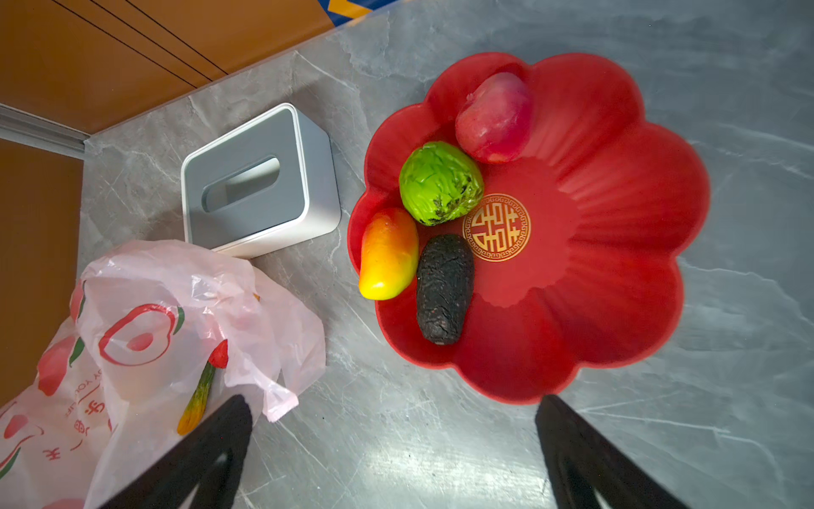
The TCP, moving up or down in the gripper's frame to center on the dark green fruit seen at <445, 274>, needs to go 32mm down.
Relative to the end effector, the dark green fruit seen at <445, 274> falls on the right.
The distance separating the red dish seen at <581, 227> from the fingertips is 221mm.
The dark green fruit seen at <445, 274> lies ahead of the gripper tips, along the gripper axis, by 130mm.
